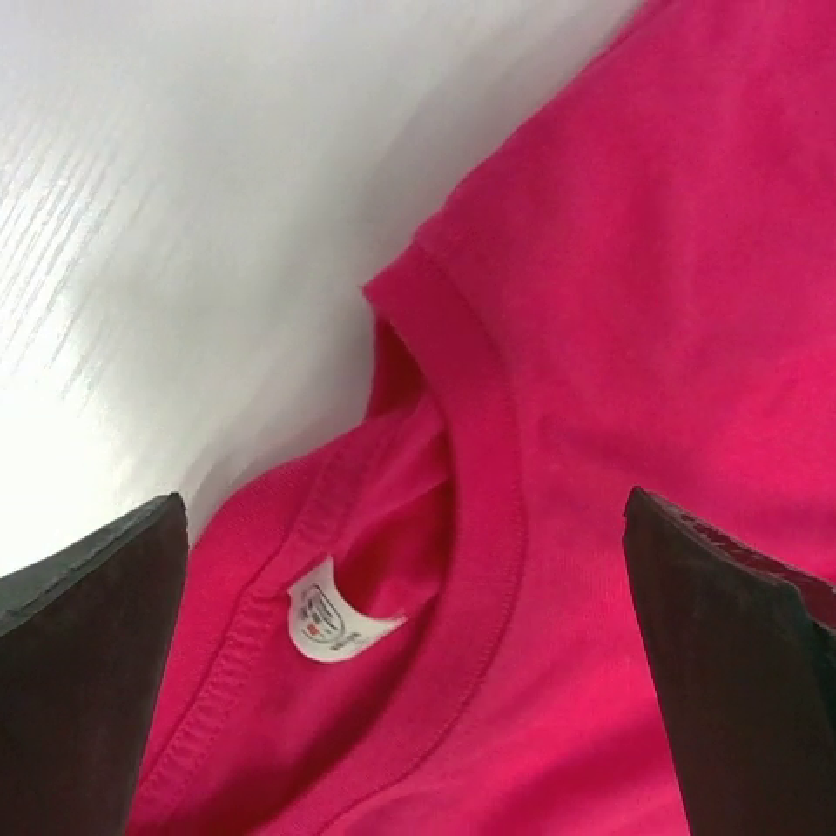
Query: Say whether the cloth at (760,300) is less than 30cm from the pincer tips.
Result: yes
